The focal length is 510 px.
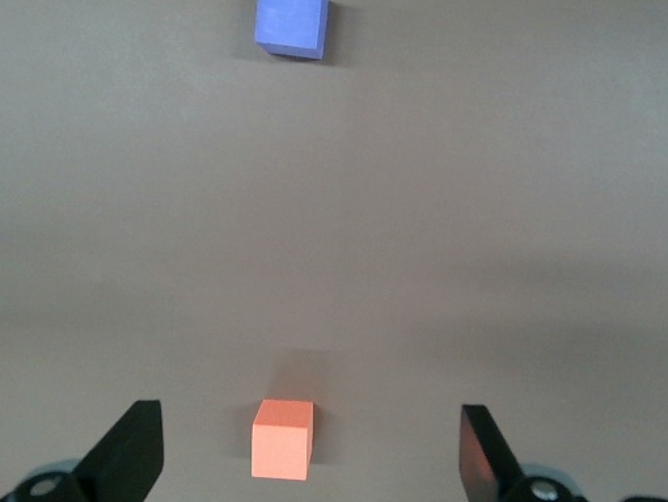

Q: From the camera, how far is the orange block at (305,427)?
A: around 55.8 centimeters
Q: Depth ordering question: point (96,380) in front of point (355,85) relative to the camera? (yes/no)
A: no
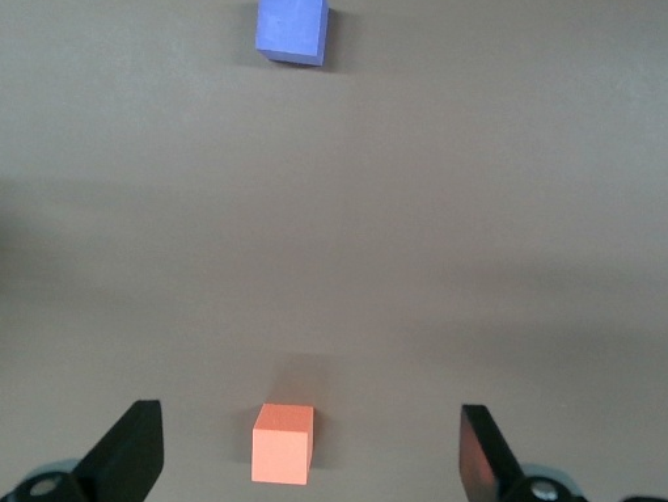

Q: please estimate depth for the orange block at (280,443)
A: around 56.0 centimeters
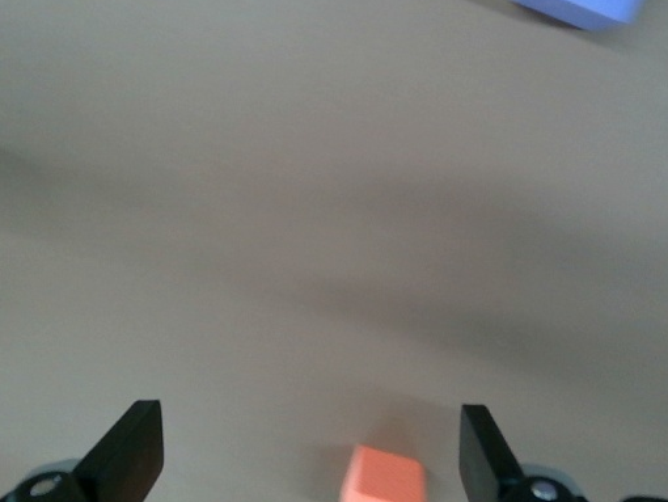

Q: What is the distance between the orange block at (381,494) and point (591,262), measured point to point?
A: around 25.7 centimeters
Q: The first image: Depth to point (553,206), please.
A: around 53.8 centimeters
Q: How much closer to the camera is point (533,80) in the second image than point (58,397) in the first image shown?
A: 11.3 centimeters
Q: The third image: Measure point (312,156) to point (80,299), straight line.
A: around 24.7 centimeters
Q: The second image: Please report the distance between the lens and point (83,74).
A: around 54.5 centimeters
